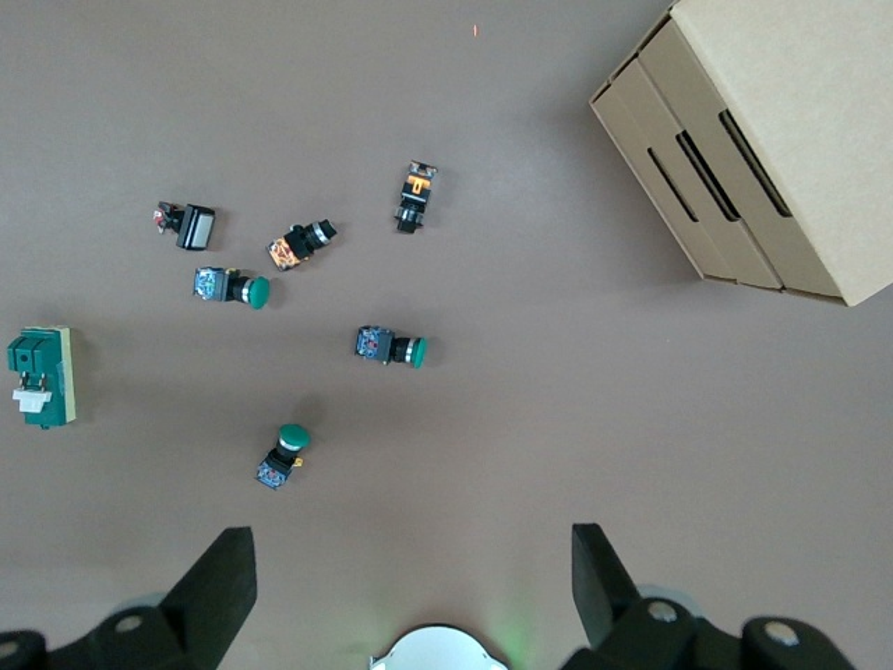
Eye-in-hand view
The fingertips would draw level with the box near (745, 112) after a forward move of 8 in.
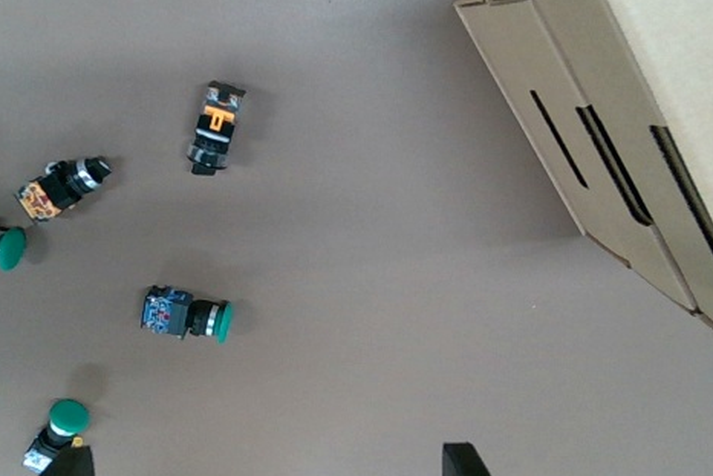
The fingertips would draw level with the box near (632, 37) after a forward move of 4 in.
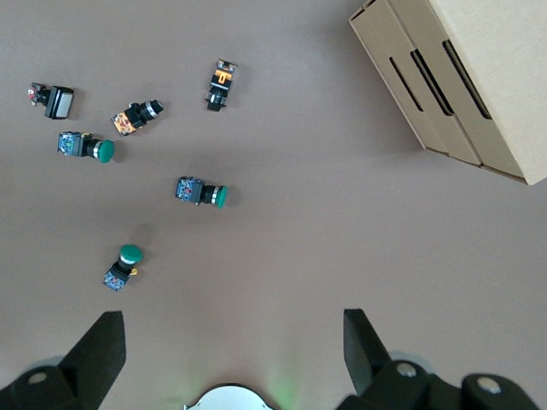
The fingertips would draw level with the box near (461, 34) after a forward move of 7 in.
